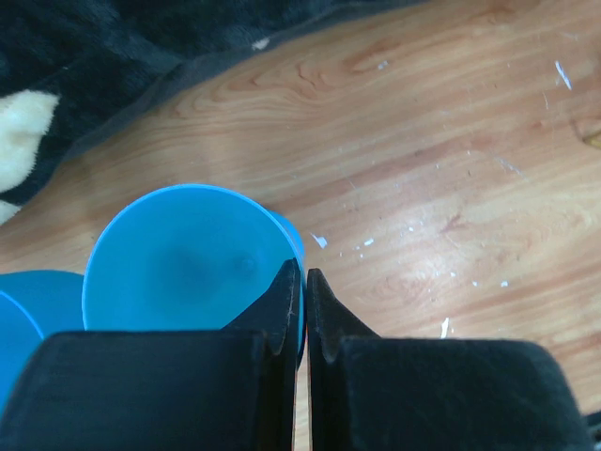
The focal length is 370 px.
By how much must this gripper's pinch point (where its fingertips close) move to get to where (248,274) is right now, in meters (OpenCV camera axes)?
(-0.028, 0.005, 0.036)

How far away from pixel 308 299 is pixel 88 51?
0.548 ft

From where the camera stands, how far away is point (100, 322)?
5.16 inches

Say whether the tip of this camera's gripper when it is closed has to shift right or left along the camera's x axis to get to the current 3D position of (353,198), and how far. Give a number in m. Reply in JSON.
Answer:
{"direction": "right", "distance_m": 0.042}

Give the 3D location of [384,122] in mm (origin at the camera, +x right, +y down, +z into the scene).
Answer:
(67, -92, 316)

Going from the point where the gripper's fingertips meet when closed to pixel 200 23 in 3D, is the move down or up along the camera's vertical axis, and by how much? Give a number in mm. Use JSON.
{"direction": "up", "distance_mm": 123}

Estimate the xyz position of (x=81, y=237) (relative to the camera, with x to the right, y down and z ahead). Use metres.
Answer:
(-0.200, 0.007, 0.322)

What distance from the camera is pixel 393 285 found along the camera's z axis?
0.322 meters

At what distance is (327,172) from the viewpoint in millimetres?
318

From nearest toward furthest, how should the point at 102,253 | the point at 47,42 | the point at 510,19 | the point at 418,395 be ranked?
1. the point at 418,395
2. the point at 102,253
3. the point at 47,42
4. the point at 510,19

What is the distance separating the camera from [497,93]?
314mm

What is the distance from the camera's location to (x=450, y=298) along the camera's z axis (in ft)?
1.057

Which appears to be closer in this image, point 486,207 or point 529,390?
point 529,390

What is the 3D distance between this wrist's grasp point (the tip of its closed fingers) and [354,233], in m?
0.177

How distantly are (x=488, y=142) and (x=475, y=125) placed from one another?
0.73 inches

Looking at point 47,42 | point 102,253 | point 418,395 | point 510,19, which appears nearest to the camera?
point 418,395

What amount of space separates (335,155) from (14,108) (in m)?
0.219

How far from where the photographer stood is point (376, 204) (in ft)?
1.047

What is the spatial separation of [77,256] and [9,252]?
0.061 metres

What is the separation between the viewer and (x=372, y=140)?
1.038ft

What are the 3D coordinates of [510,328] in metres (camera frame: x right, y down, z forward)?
(0.181, 0.088, 0.323)

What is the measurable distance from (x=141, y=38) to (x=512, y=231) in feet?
1.027

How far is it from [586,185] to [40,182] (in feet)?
1.352

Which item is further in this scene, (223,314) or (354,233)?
(354,233)

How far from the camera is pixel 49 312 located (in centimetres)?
16.7

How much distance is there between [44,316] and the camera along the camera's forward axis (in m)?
0.164

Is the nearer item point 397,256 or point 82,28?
point 82,28
